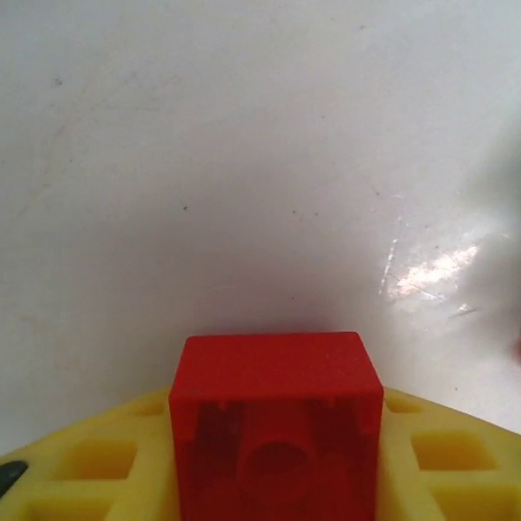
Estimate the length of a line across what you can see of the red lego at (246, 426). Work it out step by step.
Real span ≈ 2.9 cm
Opposite edges: (172, 426), (379, 426)
Span in pixels = 379 - 172 = 207 px
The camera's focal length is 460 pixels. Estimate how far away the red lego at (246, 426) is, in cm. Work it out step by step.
Distance from the camera = focal length * real span / span in pixels = 460 * 2.9 / 207 = 6.4 cm
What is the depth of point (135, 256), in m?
0.08
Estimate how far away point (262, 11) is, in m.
0.07
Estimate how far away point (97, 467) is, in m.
0.07
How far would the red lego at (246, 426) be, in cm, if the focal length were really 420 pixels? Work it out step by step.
Distance from the camera = focal length * real span / span in pixels = 420 * 2.9 / 207 = 5.9 cm
